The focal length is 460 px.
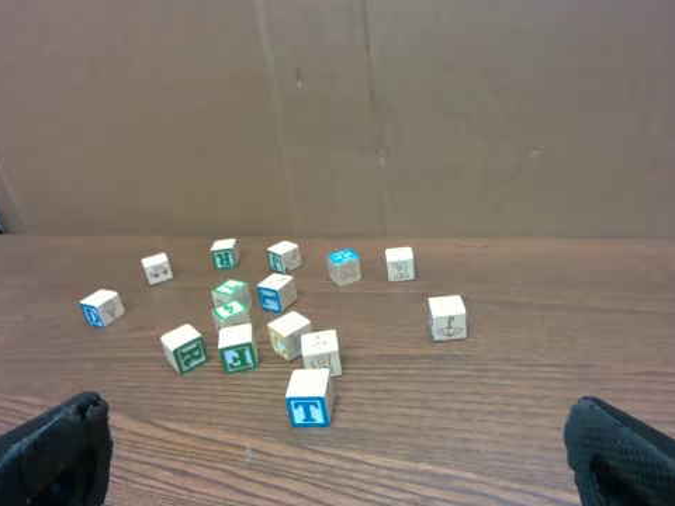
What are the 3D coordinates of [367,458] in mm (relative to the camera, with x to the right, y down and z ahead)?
(21, 141, 311)

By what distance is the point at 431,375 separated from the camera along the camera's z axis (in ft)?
1.23

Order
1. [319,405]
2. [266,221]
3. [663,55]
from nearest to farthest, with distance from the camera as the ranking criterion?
[319,405] < [663,55] < [266,221]

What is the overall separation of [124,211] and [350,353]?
578 mm

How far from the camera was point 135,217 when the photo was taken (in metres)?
0.81

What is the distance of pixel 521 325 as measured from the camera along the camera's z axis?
41.9 centimetres

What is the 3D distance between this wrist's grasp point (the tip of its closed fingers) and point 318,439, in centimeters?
25.8

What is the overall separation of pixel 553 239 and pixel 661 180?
0.13 metres

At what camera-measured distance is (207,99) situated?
650 millimetres

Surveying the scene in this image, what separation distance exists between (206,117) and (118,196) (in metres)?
0.25

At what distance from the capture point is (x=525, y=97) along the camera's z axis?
51.2cm

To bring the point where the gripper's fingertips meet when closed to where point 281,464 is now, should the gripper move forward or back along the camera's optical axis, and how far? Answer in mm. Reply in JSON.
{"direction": "forward", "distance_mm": 221}

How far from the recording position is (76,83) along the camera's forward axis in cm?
72.3

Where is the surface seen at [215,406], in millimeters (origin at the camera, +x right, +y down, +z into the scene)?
(-100, 127, 377)

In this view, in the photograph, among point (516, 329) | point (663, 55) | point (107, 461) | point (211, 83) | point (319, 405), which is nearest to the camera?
point (107, 461)

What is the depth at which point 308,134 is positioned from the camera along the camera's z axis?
620 millimetres

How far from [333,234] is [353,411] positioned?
0.36 metres

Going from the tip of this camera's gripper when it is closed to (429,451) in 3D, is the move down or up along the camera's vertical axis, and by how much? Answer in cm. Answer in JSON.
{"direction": "down", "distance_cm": 10.1}

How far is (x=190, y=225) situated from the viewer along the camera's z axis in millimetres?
773

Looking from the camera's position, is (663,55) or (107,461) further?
(663,55)

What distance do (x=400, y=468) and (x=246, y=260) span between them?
1.302 feet

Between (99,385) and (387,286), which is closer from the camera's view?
(99,385)

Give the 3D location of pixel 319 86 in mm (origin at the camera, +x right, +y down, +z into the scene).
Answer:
(-22, -214, 585)

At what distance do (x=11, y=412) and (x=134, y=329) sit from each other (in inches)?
5.14

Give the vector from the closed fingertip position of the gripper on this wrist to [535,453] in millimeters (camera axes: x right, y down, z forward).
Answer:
(128, 97, 200)

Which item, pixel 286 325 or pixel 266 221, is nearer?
pixel 286 325

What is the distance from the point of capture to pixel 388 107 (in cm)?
56.8
